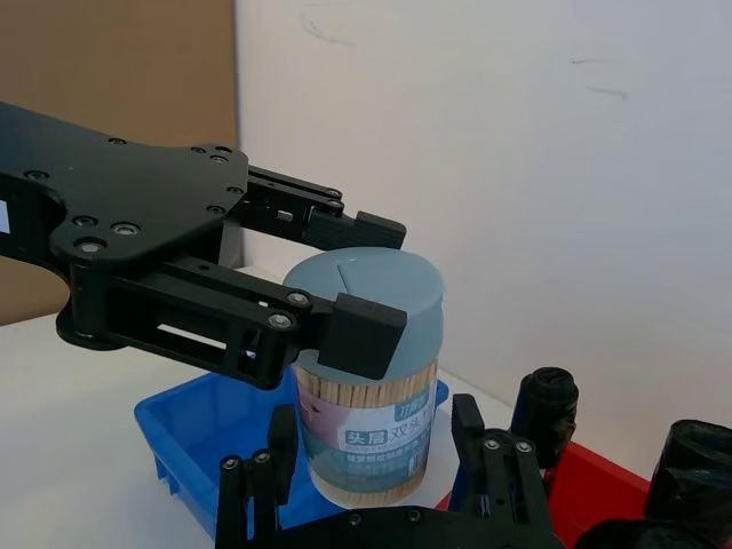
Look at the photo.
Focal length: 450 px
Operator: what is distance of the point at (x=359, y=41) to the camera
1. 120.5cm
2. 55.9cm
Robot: 2.
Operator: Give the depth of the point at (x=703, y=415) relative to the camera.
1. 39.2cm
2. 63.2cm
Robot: 1.
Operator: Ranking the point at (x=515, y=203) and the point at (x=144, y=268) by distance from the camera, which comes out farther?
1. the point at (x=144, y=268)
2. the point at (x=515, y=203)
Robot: 2.
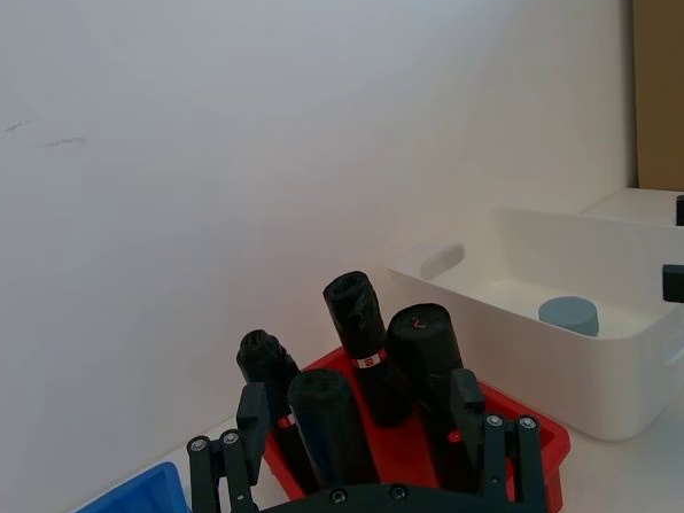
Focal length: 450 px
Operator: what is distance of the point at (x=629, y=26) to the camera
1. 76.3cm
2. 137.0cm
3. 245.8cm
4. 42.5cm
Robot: 1.
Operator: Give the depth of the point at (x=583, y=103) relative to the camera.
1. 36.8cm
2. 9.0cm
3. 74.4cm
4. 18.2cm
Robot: 3.
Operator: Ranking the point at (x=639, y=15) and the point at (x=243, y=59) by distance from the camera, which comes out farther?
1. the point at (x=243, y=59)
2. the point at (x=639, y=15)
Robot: 2.
